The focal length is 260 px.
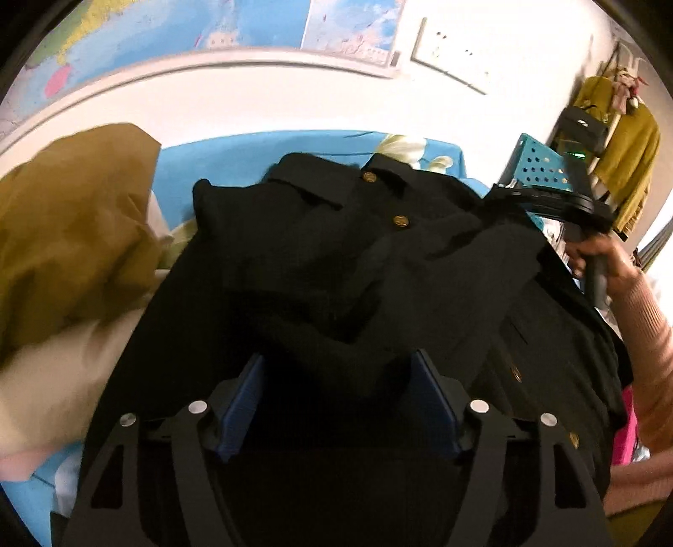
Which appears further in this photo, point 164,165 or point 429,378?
point 164,165

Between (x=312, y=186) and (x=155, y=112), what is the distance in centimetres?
20.6

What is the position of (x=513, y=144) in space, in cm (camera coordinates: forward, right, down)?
(58.6, 56.6, -46.1)

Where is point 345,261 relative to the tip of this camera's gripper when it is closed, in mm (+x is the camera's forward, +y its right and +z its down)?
(53, 6, -54)

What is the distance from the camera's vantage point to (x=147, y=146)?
13.4 cm

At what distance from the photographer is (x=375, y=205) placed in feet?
0.801

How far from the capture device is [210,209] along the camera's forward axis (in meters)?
0.176

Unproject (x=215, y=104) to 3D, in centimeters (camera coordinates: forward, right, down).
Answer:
(21.5, -13.8, -20.9)

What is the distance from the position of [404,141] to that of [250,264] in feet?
1.211

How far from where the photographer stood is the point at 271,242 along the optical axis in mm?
180

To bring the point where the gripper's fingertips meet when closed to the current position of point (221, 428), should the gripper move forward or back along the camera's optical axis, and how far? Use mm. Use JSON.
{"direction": "back", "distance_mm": 66}

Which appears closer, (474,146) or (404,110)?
(404,110)

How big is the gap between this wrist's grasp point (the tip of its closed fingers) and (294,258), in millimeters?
76

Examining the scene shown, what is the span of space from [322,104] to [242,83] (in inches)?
4.43

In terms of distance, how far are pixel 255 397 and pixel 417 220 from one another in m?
0.211

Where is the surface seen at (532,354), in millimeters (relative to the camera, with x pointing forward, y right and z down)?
(180, 178, 61)

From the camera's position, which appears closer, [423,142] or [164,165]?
[164,165]

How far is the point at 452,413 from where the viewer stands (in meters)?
0.070

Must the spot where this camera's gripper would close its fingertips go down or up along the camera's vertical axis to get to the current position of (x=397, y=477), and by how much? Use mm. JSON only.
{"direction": "down", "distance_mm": 63}

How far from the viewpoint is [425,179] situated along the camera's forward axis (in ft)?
0.990

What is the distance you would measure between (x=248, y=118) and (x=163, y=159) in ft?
0.371

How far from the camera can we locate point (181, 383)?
96 mm

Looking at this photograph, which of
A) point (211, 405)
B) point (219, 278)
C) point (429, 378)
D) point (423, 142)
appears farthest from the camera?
point (423, 142)

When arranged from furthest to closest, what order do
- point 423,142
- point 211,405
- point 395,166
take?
1. point 423,142
2. point 395,166
3. point 211,405

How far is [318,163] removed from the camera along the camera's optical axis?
26.5 cm

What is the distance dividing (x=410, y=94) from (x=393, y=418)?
440mm

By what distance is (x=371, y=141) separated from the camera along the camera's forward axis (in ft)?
1.155
